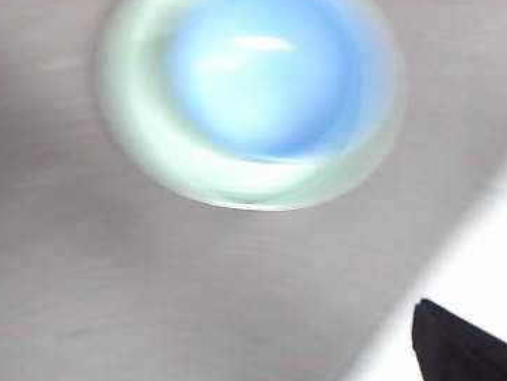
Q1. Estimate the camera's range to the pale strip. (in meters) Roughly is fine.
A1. Roughly 0.46 metres.

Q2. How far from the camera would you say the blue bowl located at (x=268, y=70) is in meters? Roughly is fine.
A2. About 0.49 metres.

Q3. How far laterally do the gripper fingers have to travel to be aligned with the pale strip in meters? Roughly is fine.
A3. It's 0.22 metres to the right.

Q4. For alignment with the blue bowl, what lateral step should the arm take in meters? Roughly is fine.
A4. My estimate is 0.07 metres to the right.

